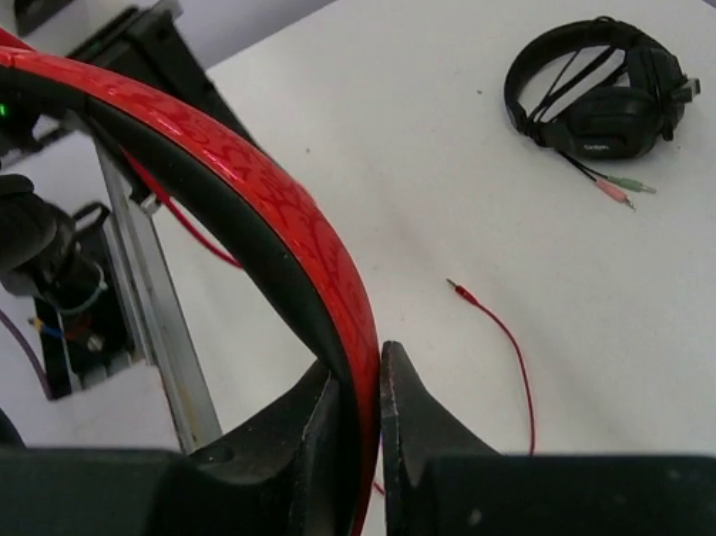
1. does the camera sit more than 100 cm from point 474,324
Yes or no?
no
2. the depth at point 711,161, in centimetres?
52.9 cm
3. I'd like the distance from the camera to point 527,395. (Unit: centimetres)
46.1 cm
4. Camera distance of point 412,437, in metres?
0.087 m
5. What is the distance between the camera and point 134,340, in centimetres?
60.2 cm
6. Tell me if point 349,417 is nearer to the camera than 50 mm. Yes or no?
no
